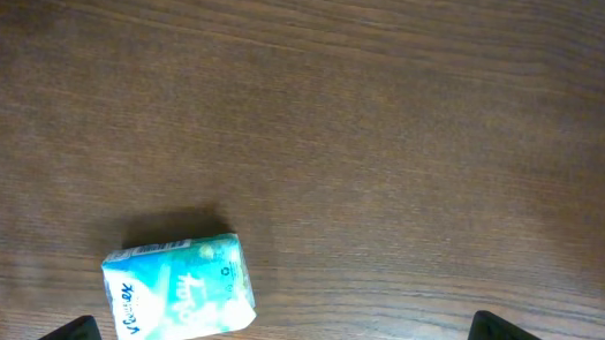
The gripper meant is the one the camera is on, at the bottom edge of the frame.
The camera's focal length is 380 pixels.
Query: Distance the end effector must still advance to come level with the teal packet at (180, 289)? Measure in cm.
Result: Around 8.8 cm forward.
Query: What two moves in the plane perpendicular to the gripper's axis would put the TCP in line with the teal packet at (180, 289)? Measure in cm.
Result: Shift 5.7 cm to the left and 5.8 cm down.
